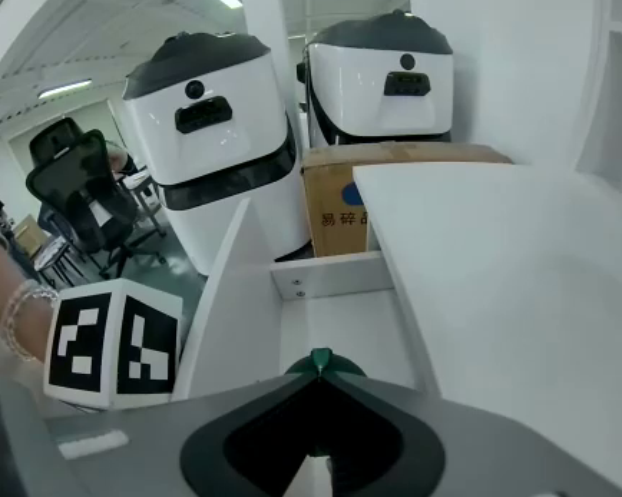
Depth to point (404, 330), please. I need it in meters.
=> 0.290m
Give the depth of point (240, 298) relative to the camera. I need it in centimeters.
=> 20.4cm
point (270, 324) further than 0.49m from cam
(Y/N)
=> N
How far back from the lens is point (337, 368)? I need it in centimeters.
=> 10.4cm
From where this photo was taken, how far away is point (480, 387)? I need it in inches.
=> 2.7in
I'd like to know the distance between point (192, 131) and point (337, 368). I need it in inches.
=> 28.2in
